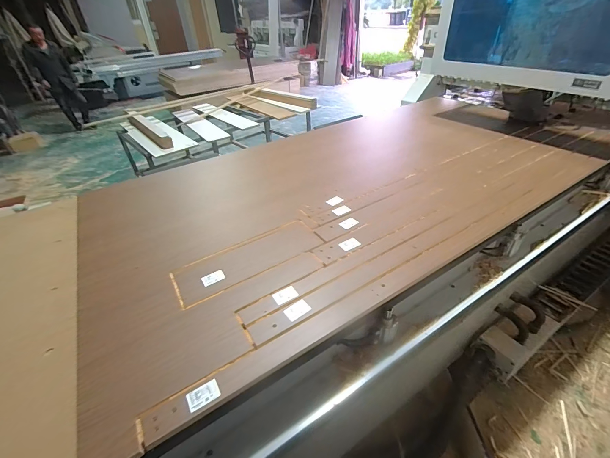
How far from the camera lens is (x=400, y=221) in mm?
1040

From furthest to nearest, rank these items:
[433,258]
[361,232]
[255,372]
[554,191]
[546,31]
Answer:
[546,31] > [554,191] > [361,232] > [433,258] > [255,372]

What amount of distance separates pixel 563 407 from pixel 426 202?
1252 millimetres

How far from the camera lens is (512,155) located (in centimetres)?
141.1

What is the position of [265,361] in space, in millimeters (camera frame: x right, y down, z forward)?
(-89, 297, 666)

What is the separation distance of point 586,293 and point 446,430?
3.613ft

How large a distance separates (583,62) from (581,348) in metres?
1.444

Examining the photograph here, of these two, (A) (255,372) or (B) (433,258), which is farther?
(B) (433,258)

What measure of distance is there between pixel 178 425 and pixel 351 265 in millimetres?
562

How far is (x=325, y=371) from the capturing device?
82.8cm

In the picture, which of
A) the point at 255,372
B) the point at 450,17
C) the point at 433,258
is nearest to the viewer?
the point at 255,372

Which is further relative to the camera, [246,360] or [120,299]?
[120,299]

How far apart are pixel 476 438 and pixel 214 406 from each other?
1.181 m

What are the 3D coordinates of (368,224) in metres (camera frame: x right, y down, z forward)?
(0.223, -0.017, 1.044)

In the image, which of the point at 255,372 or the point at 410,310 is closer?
the point at 255,372

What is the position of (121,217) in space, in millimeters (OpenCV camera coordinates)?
(-727, -46, 1171)

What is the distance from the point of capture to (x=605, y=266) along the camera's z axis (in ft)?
5.391

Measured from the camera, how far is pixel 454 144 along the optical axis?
156.2 centimetres

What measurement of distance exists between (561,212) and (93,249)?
1.891 metres

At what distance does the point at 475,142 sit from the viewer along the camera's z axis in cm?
156.7

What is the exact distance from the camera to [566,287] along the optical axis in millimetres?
1600

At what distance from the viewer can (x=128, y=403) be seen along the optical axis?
2.038ft

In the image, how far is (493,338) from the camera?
129.0cm
